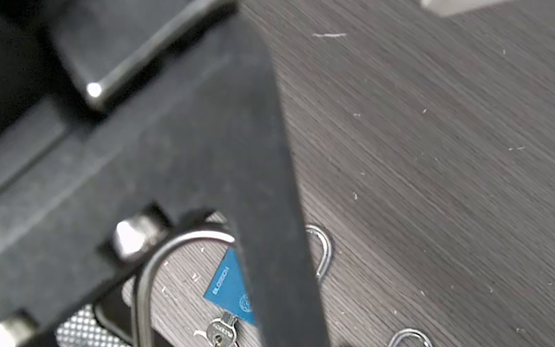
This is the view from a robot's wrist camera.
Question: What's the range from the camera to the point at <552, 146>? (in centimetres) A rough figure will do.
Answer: 31 cm

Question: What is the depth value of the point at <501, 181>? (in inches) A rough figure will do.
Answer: 12 in

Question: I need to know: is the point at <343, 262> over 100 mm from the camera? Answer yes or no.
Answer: yes

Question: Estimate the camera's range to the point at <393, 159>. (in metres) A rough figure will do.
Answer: 0.31 m

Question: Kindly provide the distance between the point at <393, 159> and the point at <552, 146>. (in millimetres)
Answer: 94 mm

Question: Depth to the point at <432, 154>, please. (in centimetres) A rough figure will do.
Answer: 31 cm

